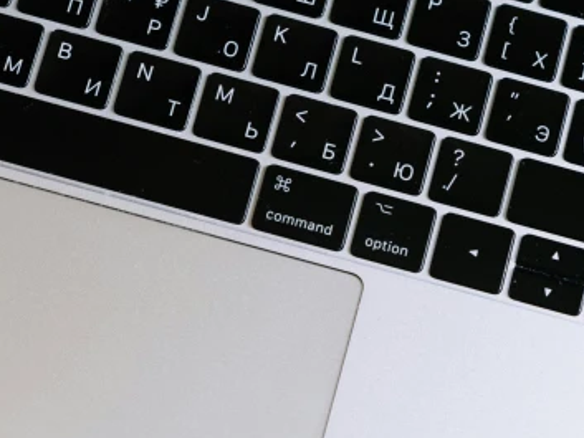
So how far away from us is the arrow key @ <472, 253> in this picture? In cm, please.

40.7

How far from the arrow key @ <472, 253> is the spot at pixel <550, 278>? In cm, please.

1.8

Can you tell how far the spot at pixel <579, 197> is from the camera? In cm, please.

41.2

